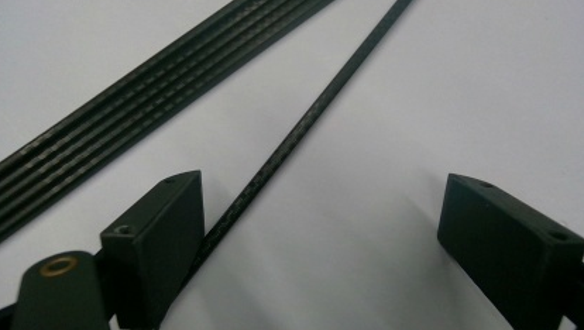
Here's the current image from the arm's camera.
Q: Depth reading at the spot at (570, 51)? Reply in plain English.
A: I'd estimate 13.7 cm.
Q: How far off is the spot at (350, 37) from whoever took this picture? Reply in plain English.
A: That's 14.0 cm.
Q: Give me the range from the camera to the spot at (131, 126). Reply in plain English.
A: I'd say 12.4 cm.
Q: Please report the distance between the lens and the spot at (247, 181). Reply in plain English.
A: It's about 12.0 cm away.
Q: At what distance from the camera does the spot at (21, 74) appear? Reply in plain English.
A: The depth is 13.0 cm.
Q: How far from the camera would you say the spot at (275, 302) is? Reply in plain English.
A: The camera is 11.2 cm from the spot at (275, 302).
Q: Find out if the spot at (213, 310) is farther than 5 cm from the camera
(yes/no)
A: Yes
